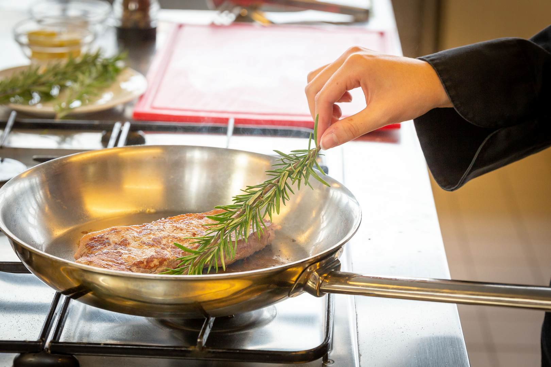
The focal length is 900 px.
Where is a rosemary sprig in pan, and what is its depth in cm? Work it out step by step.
Position in the image: (250, 210)
Opposite edges: (176, 274), (318, 147)
Size in pixels = sqrt((318 - 176)**2 + (274 - 147)**2) = 191 px
True size ~ 12.4 cm
Distance from the camera = focal length * true size / size in pixels = 900 * 12.4 / 191 = 58.4 cm
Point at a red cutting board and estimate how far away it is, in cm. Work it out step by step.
Position in the image: (246, 72)
Opposite edges: (138, 101), (389, 48)
Size in pixels = sqrt((389 - 138)**2 + (101 - 48)**2) = 257 px
True size ~ 30.4 cm
Distance from the camera = focal length * true size / size in pixels = 900 * 30.4 / 257 = 106.5 cm
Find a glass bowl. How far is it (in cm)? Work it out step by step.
Position in the image: (52, 39)
Opposite edges: (14, 37), (93, 40)
Size in pixels = sqrt((93 - 14)**2 + (40 - 37)**2) = 79 px
True size ~ 9.0 cm
Distance from the camera = focal length * true size / size in pixels = 900 * 9.0 / 79 = 102.5 cm
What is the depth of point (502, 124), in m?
0.67
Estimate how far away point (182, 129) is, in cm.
87.9
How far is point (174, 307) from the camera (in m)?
0.52
